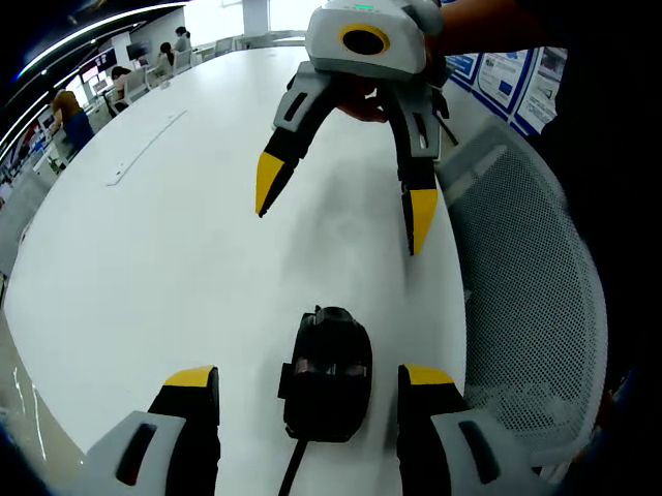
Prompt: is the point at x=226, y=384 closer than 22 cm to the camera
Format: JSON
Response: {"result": true}

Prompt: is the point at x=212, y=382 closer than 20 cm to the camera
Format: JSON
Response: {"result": true}

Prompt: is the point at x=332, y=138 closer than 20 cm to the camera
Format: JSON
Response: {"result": false}

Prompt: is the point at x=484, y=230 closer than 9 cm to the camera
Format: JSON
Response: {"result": false}

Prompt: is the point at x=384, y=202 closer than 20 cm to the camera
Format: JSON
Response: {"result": false}

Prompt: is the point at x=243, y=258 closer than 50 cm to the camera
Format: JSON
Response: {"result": true}

